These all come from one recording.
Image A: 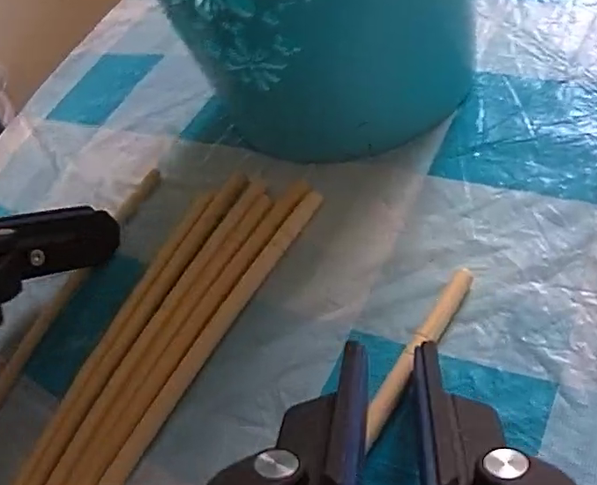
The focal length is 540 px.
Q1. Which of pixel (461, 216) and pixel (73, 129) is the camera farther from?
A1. Pixel (73, 129).

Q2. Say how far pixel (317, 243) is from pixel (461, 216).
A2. 0.044 m.

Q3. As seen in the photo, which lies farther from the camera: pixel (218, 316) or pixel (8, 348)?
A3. Pixel (8, 348).

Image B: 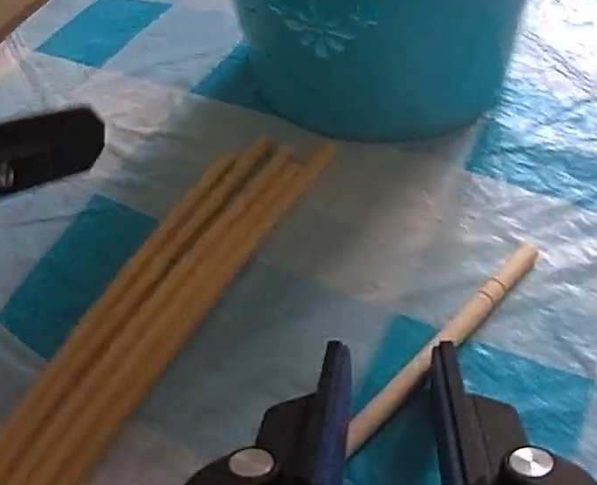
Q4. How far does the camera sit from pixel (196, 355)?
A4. 0.138 m.

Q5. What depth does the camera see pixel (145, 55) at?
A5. 0.225 m.

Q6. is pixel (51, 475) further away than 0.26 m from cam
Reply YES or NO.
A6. NO.

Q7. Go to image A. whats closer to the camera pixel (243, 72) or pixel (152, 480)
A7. Pixel (152, 480).

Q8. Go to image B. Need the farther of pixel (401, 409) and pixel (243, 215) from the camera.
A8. Pixel (243, 215).

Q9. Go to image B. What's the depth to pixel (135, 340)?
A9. 0.140 m.

